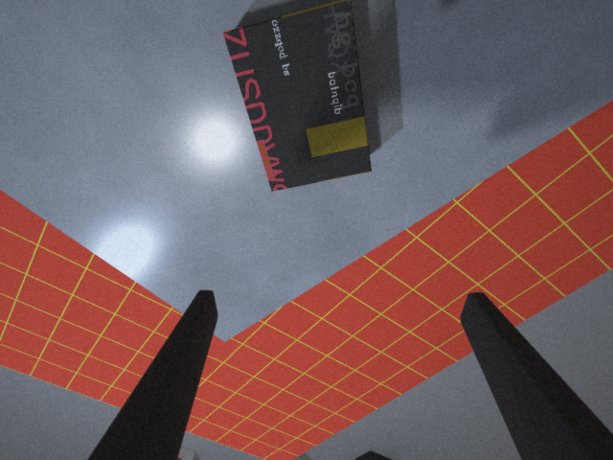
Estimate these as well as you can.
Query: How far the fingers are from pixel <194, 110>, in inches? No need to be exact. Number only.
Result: 6
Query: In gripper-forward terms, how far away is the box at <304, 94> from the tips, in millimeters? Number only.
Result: 88
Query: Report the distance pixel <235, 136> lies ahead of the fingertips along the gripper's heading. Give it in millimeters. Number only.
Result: 111
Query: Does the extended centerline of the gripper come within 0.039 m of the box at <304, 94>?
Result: no
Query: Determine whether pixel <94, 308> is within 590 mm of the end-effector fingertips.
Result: yes
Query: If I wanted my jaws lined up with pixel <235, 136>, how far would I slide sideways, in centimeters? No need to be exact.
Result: left: 6
